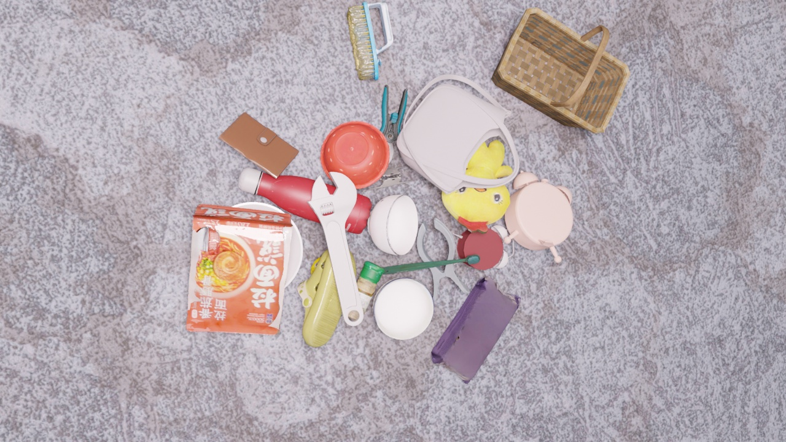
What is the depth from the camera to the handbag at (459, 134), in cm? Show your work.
Edges: (396, 144), (514, 144)
Actual span across the view ≈ 21.7 cm
Span in pixels = 514 − 396 = 118 px
Focal length ≈ 560 px
Depth = focal length × actual span ÷ span in pixels = 560 × 21.7 ÷ 118 = 103.0 cm
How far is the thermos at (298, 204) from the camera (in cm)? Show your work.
Edges: (239, 176), (368, 217)
Actual span across the view ≈ 24.6 cm
Span in pixels = √((368 − 239)² + (217 − 176)²) = 135 px
Depth = focal length × actual span ÷ span in pixels = 560 × 24.6 ÷ 135 = 102.0 cm
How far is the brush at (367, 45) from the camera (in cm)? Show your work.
Edges: (364, 2), (377, 79)
Actual span across the view ≈ 14.4 cm
Span in pixels = √((377 − 364)² + (79 − 2)²) = 78 px
Depth = focal length × actual span ÷ span in pixels = 560 × 14.4 ÷ 78 = 103.4 cm
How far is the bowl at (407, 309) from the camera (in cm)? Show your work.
Edges: (403, 277), (403, 340)
Actual span across the view ≈ 11.9 cm
Span in pixels = 340 − 277 = 63 px
Depth = focal length × actual span ÷ span in pixels = 560 × 11.9 ÷ 63 = 105.8 cm
